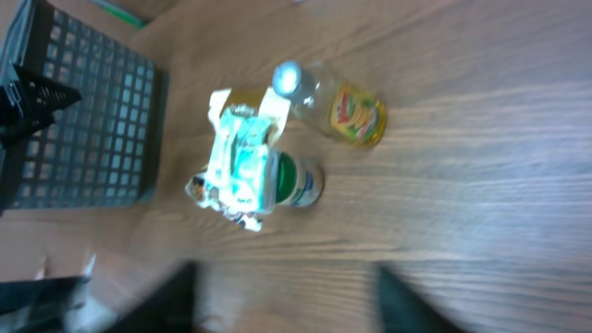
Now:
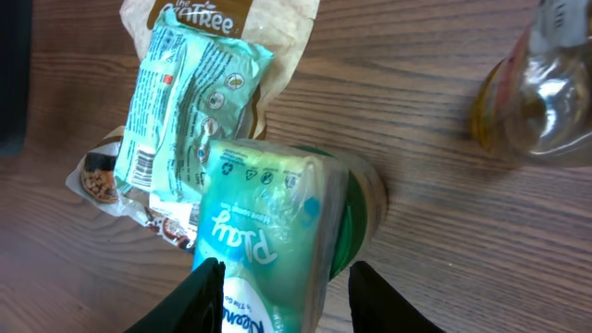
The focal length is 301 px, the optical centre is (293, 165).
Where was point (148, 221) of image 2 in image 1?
[219, 208]
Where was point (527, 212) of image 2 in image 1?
[375, 169]
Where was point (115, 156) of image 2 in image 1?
[204, 178]
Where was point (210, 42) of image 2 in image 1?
[244, 119]
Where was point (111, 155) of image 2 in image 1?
[203, 178]
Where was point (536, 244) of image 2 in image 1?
[380, 182]
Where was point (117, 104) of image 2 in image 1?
[205, 159]
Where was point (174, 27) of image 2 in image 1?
[229, 116]
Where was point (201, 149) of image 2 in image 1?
[241, 165]
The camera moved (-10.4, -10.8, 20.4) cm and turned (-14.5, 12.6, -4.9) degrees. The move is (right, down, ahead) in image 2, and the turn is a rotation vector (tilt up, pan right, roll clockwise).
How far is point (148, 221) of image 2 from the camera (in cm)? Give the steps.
Same point in image 1: (219, 208)
Lens distortion: small
With the camera's turn undone = (219, 208) rotated by (14.5, -12.6, 4.9) degrees = (143, 121)
Shift in y = 121 - 221 = -100 px
Pixels from centre = 121 - 165 = -44 px
Depth = (focal length * move down - pixels from centre * move ahead) / shift = (301 * (-10.8) - (-44) * 20.4) / (-100) = (-3250.8 - (-897.6)) / (-100) = -2353.2 / (-100) = 23.5 cm
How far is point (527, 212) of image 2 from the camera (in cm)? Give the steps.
Same point in image 1: (375, 169)
Lens distortion: small
With the camera's turn undone = (375, 169) rotated by (14.5, -12.6, 4.9) degrees = (310, 97)
Shift in x = 310 - 527 = -217 px
Pixels from centre = 310 - 293 = 17 px
Depth = (focal length * move right - pixels from centre * move ahead) / shift = (301 * (-10.4) - 17 * 20.4) / (-217) = (-3130.4 - 346.8) / (-217) = -3477.2 / (-217) = 16.0 cm
